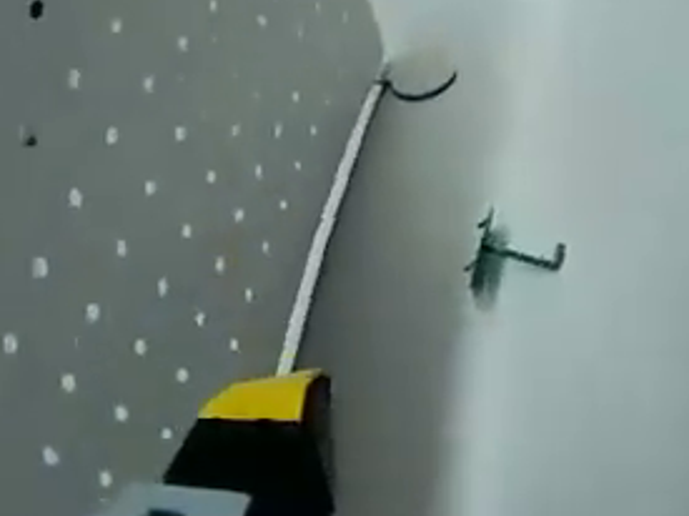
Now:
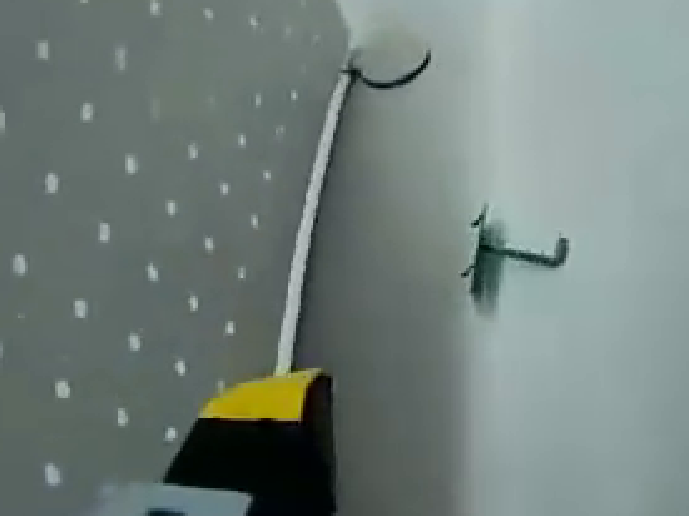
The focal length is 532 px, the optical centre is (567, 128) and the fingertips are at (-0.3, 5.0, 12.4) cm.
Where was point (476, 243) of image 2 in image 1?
[479, 242]
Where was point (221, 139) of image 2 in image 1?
[244, 162]
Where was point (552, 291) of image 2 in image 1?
[555, 295]
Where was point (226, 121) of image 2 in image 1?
[250, 146]
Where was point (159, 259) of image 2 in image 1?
[170, 276]
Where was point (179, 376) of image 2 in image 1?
[180, 383]
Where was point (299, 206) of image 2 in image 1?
[314, 225]
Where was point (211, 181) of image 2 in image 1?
[230, 203]
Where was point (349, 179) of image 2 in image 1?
[369, 187]
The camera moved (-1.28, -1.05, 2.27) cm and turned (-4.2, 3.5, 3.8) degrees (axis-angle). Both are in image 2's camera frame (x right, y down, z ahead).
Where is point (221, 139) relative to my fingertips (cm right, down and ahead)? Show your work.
In image 1: (244, 162)
Lens distortion: too large to triangulate
Depth ~ 18.8 cm
Right of the camera ~ -14.4 cm
Down from the camera ~ 0.4 cm
Offset = (right, down, depth) - fingertips = (-14.4, 0.4, 18.8) - (-0.3, 5.0, 12.4) = (-14.1, -4.6, 6.4) cm
Is that point where the fingertips would close? no
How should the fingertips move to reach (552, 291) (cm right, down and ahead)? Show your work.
In image 1: (555, 295)
Lens distortion: small
Corrected for the turn = (555, 295) rotated by (4.2, -3.5, -3.8) degrees = (533, 255)
Shift in y = 255 - 291 = -36 px
Pixels from centre = 255 - 128 = 127 px
Depth = (focal length * move down - pixels from centre * move ahead) / shift = (532 * (-1.05) - 127 * 2.27) / (-36) = (-558.6 - 288.29) / (-36) = -846.89 / (-36) = 23.5 cm
Right of the camera ~ -0.7 cm
Down from the camera ~ 7.5 cm
Offset = (right, down, depth) - fingertips = (-0.7, 7.5, 23.5) - (-0.3, 5.0, 12.4) = (-0.4, 2.5, 11.1) cm
Is that point where the fingertips would close? no
